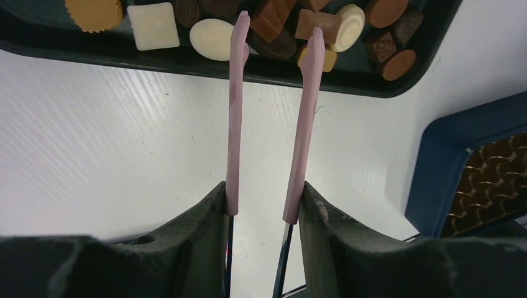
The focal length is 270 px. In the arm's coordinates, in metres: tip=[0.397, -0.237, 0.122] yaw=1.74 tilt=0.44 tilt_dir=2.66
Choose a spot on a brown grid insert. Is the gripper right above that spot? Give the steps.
Brown grid insert: at (491, 192)
Going straight down, the gripper lands at: (264, 183)
Offset right in the image ~ 0.343 m
Offset up in the image ~ -0.146 m
Image right, in the arm's axes = (cos(yaw), sin(yaw)) = (cos(1.74), sin(1.74)) = (-0.168, 0.986)
Image up, in the arm's axes = (-sin(yaw), cos(yaw)) = (-0.986, -0.168)
Move = offset right * image right + offset up * image up = 0.343 * (-0.168, 0.986) + (-0.146) * (-0.986, -0.168) = (0.086, 0.363) m
Target = tip + move = (0.397, -0.237) + (0.086, 0.363) = (0.483, 0.126) m
Length of the move = sqrt(0.086**2 + 0.363**2) = 0.373 m
Lined up (within 0.02 m)? 0.373 >= 0.02, so no
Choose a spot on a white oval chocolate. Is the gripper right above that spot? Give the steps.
White oval chocolate: at (211, 31)
Going straight down, the gripper lands at: (264, 183)
Offset right in the image ~ -0.013 m
Offset up in the image ~ 0.068 m
Image right, in the arm's axes = (cos(yaw), sin(yaw)) = (cos(1.74), sin(1.74)) = (-0.168, 0.986)
Image up, in the arm's axes = (-sin(yaw), cos(yaw)) = (-0.986, -0.168)
Move = offset right * image right + offset up * image up = -0.013 * (-0.168, 0.986) + 0.068 * (-0.986, -0.168) = (-0.065, -0.024) m
Target = tip + move = (0.397, -0.237) + (-0.065, -0.024) = (0.332, -0.261) m
Length of the move = sqrt((-0.065)**2 + (-0.024)**2) = 0.069 m
Lined up (within 0.02 m)? 0.069 >= 0.02, so no
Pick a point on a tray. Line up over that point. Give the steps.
Tray: at (41, 33)
Going straight down, the gripper lands at: (264, 183)
Offset right in the image ~ -0.116 m
Offset up in the image ~ 0.070 m
Image right, in the arm's axes = (cos(yaw), sin(yaw)) = (cos(1.74), sin(1.74)) = (-0.168, 0.986)
Image up, in the arm's axes = (-sin(yaw), cos(yaw)) = (-0.986, -0.168)
Move = offset right * image right + offset up * image up = -0.116 * (-0.168, 0.986) + 0.070 * (-0.986, -0.168) = (-0.050, -0.126) m
Target = tip + move = (0.397, -0.237) + (-0.050, -0.126) = (0.347, -0.363) m
Length of the move = sqrt((-0.050)**2 + (-0.126)**2) = 0.136 m
Lined up before the move (within 0.02 m)? 0.136 >= 0.02, so no
